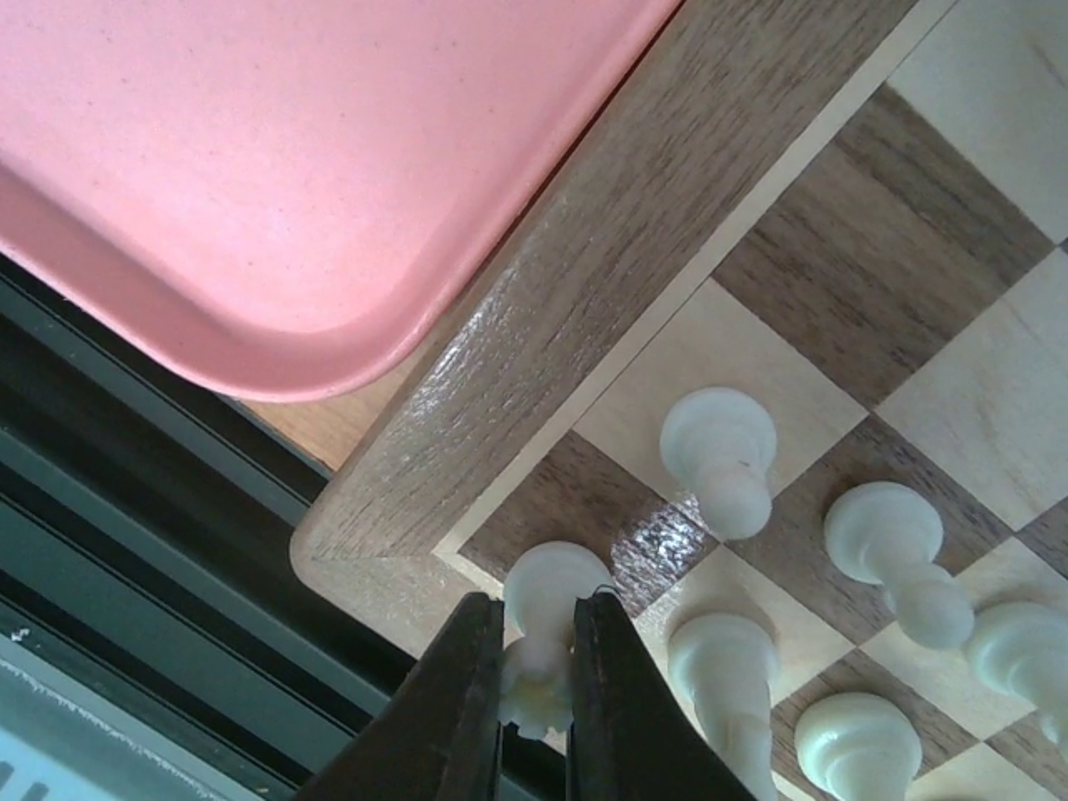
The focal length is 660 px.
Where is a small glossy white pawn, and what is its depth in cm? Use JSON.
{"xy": [880, 529], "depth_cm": 9.1}
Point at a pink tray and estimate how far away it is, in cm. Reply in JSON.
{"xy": [264, 184], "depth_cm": 11.1}
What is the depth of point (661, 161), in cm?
8.3
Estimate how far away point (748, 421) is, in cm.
8.9
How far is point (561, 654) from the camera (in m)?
0.090
